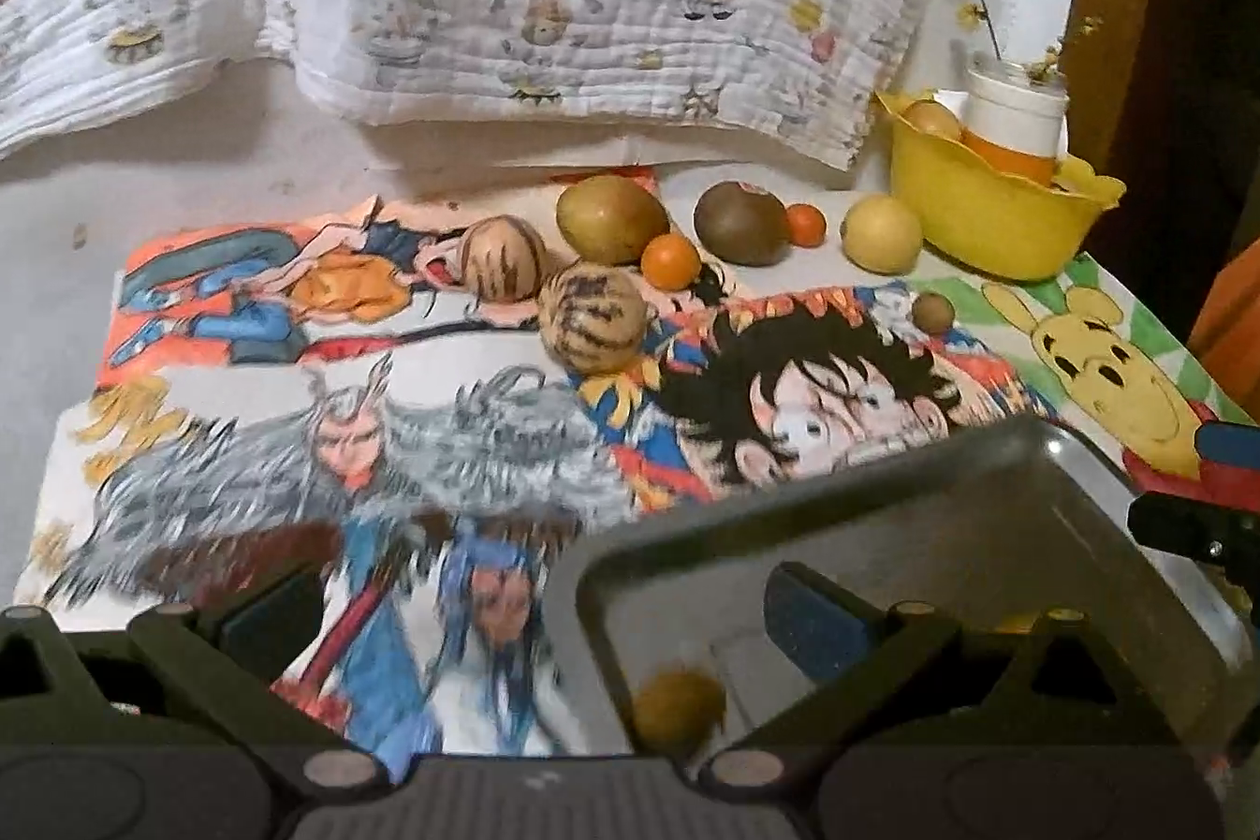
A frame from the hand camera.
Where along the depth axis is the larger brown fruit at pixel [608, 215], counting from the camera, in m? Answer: 0.401 m.
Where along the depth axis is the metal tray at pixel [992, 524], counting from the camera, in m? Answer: 0.269 m.
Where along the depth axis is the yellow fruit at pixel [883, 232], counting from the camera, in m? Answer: 0.424 m.
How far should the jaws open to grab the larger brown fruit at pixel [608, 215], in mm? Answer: 58 mm.
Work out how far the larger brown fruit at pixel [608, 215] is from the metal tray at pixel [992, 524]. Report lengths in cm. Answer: 27.3 cm.
